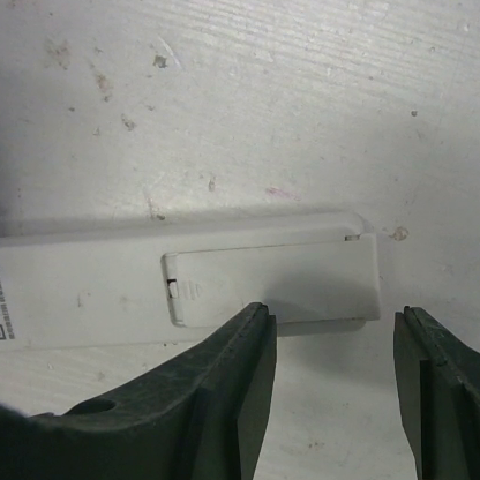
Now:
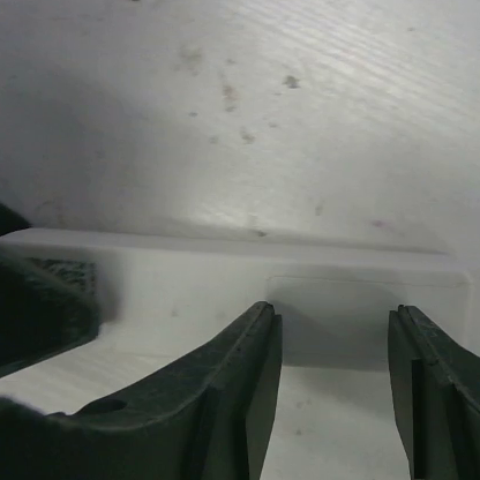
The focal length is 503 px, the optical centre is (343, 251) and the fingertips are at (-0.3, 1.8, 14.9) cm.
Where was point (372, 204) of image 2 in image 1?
[262, 172]
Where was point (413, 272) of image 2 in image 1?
[316, 232]
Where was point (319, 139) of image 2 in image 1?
[198, 114]
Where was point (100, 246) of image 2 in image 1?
[4, 248]
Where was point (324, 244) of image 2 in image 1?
[223, 217]
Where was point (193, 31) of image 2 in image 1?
[55, 25]
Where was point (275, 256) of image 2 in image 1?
[176, 236]
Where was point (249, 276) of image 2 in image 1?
[154, 259]
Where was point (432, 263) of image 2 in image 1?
[333, 221]
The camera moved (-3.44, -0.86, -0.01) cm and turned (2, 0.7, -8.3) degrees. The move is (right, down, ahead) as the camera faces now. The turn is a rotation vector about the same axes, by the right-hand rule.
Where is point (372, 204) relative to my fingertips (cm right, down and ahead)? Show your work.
In image 1: (262, 172)
Lens distortion: small
Corrected for the turn = (262, 172) rotated by (-2, -0.7, 8.3) degrees = (267, 178)
Parallax in x = 267 - 372 = -105 px
Pixels from centre = 267 - 343 = -76 px
Depth = (focal length · move right - pixels from centre · move ahead) / parallax = (503 · (-3.44) - (-76) · (-0.01)) / (-105) = (-1730.32 - 0.76) / (-105) = -1731.08 / (-105) = 16.5 cm
Right of the camera = (x - centre x) · depth / focal length = (372 - 343) · 16.5 / 503 = 1.0 cm
Down from the camera = (y - centre y) · depth / focal length = (204 - 251) · 16.5 / 503 = -1.5 cm
Offset = (right, down, depth) - fingertips = (1.0, -1.5, 16.5) - (-0.3, 1.8, 14.9) = (1.3, -3.3, 1.6) cm
Between the fingers? no
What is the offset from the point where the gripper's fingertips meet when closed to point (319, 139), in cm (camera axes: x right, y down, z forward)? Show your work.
In image 1: (198, 114)
Lens distortion: small
Corrected for the turn = (198, 114) rotated by (-2, -0.7, 8.3) degrees = (213, 112)
Parallax in x = 213 - 319 = -106 px
Pixels from centre = 213 - 343 = -130 px
Depth = (focal length · move right - pixels from centre · move ahead) / parallax = (503 · (-3.44) - (-130) · (-0.01)) / (-106) = (-1730.32 - 1.3) / (-106) = -1731.62 / (-106) = 16.3 cm
Right of the camera = (x - centre x) · depth / focal length = (319 - 343) · 16.3 / 503 = -0.8 cm
Down from the camera = (y - centre y) · depth / focal length = (139 - 251) · 16.3 / 503 = -3.6 cm
Offset = (right, down, depth) - fingertips = (-0.8, -3.6, 16.3) - (-0.3, 1.8, 14.9) = (-0.5, -5.4, 1.4) cm
Between the fingers? no
